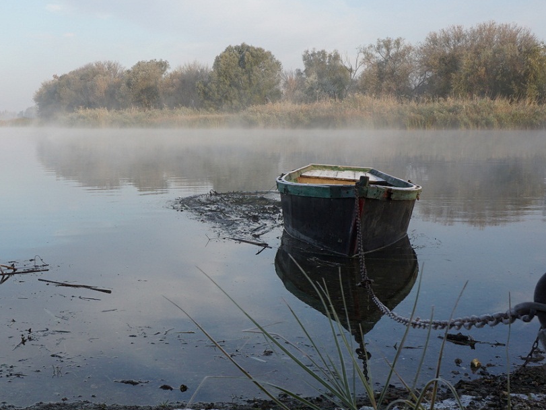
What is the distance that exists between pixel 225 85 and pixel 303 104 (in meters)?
12.0

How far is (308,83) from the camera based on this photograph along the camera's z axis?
5452 centimetres

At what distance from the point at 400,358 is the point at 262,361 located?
3.71ft

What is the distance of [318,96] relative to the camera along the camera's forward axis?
174ft

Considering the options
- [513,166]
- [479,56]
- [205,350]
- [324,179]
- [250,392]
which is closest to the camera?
[250,392]

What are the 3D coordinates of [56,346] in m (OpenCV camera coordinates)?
(-1.87, 1.22, 5.47)

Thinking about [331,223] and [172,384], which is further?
[331,223]

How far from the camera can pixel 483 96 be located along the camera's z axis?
38354 millimetres

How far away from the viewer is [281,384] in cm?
464

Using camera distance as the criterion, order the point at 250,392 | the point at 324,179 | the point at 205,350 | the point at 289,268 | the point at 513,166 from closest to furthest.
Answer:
the point at 250,392, the point at 205,350, the point at 289,268, the point at 324,179, the point at 513,166

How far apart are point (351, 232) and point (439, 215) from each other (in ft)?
15.3

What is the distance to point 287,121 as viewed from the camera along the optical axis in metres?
44.2

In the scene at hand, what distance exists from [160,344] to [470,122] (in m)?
32.4

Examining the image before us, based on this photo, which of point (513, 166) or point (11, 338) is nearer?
point (11, 338)

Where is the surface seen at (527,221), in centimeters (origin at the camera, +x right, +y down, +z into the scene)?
(472, 30, 1150)

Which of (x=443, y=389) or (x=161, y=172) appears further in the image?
(x=161, y=172)

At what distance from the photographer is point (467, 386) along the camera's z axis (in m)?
4.46

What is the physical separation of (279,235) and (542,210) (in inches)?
230

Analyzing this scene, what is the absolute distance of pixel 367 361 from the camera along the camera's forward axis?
5030 millimetres

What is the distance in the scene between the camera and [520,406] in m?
3.90

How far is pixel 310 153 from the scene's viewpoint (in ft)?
90.8

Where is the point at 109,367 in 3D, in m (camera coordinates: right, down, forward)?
(-1.30, 1.29, 5.00)

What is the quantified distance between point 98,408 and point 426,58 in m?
42.5
